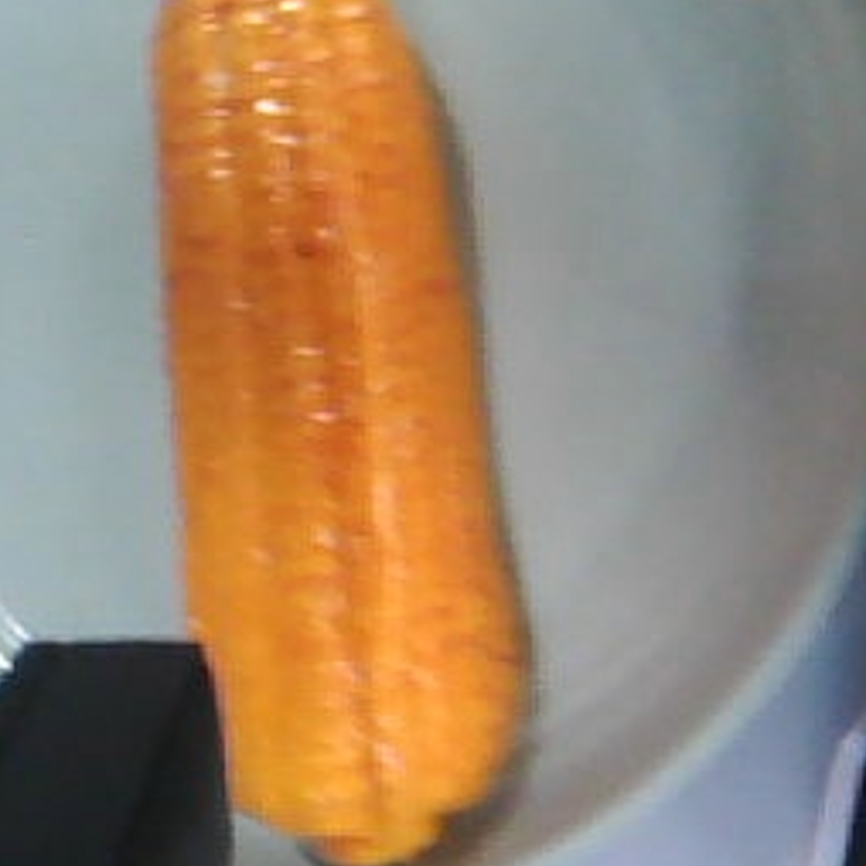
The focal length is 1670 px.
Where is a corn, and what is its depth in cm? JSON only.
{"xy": [346, 564], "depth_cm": 21.9}
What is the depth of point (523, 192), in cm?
25.0
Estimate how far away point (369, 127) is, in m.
0.223
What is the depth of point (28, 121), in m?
0.274
